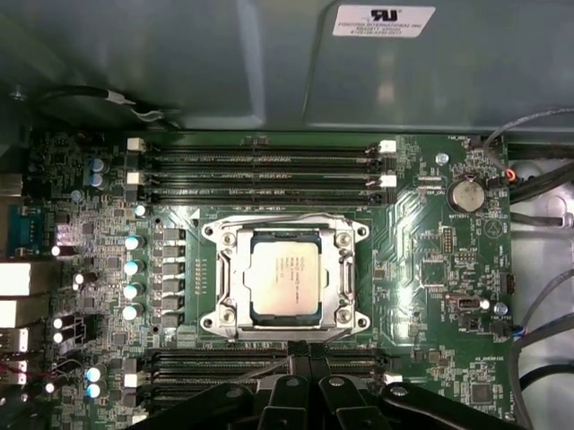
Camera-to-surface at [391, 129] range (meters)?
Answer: 0.221 m.
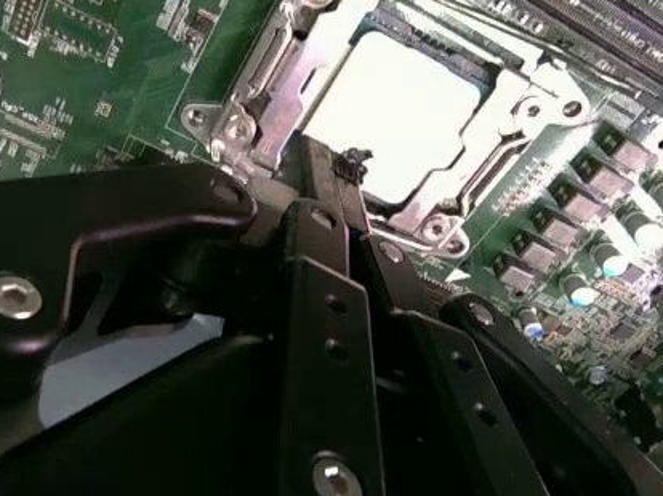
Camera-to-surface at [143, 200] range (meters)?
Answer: 0.094 m.
